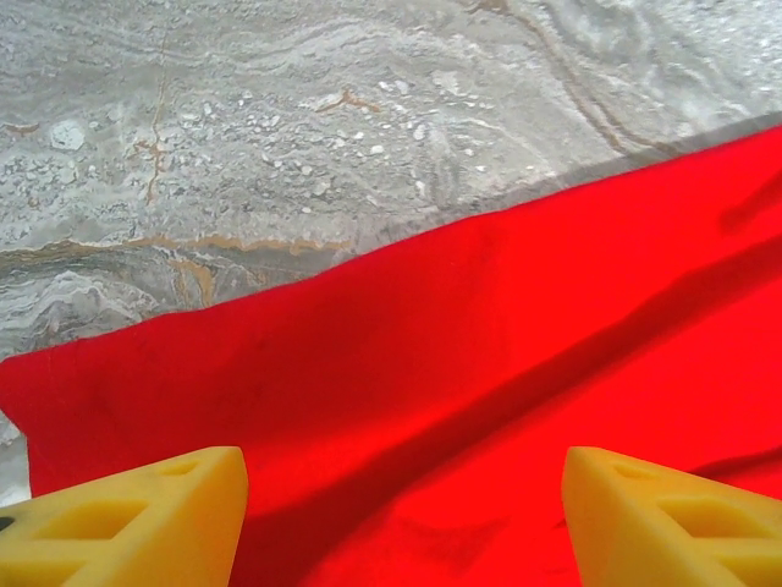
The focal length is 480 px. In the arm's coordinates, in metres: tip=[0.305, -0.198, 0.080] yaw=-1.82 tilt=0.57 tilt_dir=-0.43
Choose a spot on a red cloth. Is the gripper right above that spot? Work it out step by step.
Red cloth: pixel (406, 394)
Spot straight below the gripper: (383, 425)
Error right in the image ≈ 0.008 m
Error up in the image ≈ 0.009 m
Image right, in the arm's axes = (cos(yaw), sin(yaw)) = (cos(-1.82), sin(-1.82)) = (-0.247, -0.969)
Image up, in the arm's axes = (-sin(yaw), cos(yaw)) = (0.969, -0.247)
Move = error right · image right + error up · image up = 0.008 · (-0.247, -0.969) + 0.009 · (0.969, -0.247) = (0.007, -0.010) m
New position = tip + move = (0.305, -0.198) + (0.007, -0.010) = (0.312, -0.208) m
Distance to move = √(0.007² + (-0.010)²) = 0.012 m
Lined up (within 0.02 m)? 0.012 < 0.02, so yes
